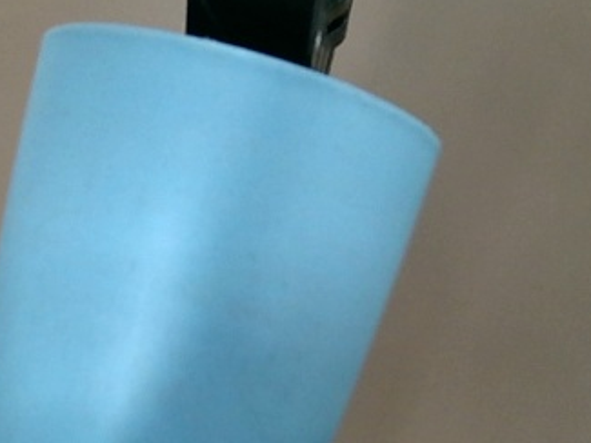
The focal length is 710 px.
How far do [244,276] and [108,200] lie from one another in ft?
0.08

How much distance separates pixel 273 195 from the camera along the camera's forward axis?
11.0 cm

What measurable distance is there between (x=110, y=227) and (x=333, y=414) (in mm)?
54

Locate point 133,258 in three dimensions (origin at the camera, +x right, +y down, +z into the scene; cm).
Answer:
(-2.5, 0.6, 10.8)

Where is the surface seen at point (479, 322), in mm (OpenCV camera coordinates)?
(158, 89, 646)

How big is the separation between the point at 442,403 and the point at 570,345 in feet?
0.42

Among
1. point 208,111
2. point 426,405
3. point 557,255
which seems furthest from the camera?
point 557,255

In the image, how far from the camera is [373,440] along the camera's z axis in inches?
23.82

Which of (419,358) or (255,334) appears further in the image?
(419,358)

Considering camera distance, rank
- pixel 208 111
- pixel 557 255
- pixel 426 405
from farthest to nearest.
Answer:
pixel 557 255 > pixel 426 405 > pixel 208 111

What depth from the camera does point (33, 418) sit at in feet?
0.37

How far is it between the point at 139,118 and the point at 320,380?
2.12 inches

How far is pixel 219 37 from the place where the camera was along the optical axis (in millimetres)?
140

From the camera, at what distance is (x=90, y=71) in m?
0.11

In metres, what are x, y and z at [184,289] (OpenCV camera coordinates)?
(-0.017, 0.011, 0.108)

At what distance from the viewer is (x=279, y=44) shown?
141 millimetres

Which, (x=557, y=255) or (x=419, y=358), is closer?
(x=419, y=358)

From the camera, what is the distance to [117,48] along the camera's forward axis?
0.11 metres

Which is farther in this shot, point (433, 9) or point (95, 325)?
point (433, 9)

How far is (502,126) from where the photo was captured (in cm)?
69.6

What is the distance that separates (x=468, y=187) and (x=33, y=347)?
59.7cm

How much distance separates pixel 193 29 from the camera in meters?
0.14

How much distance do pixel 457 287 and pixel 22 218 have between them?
56.6cm
